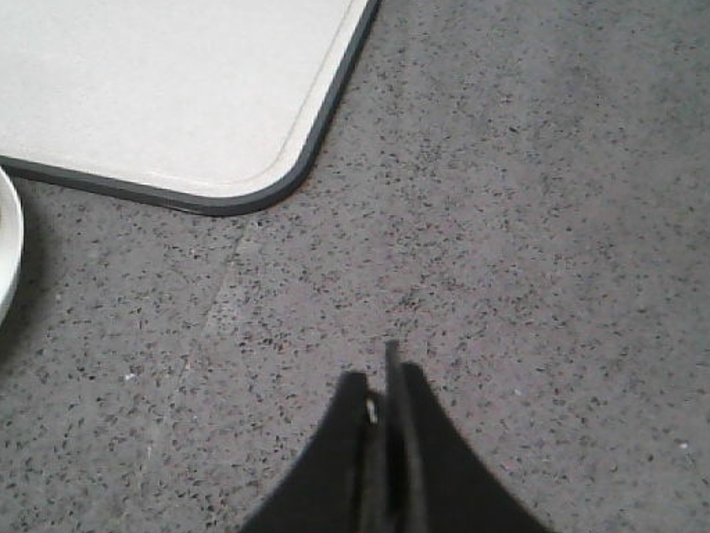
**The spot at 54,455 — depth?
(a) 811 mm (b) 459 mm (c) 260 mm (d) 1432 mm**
c

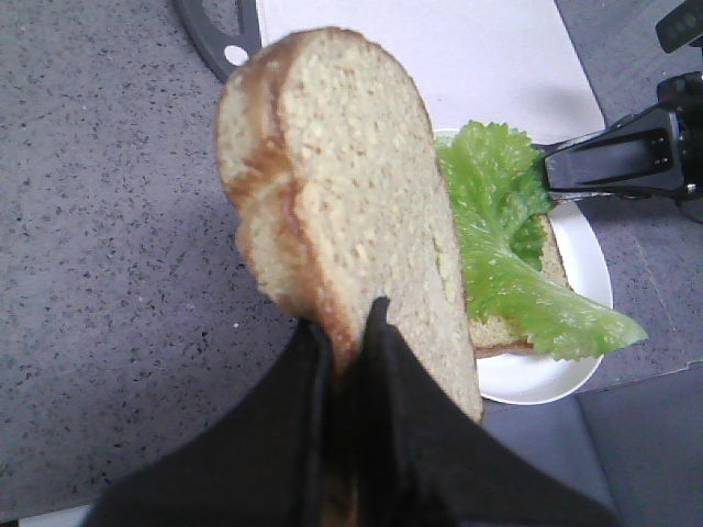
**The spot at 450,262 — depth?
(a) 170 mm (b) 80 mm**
a

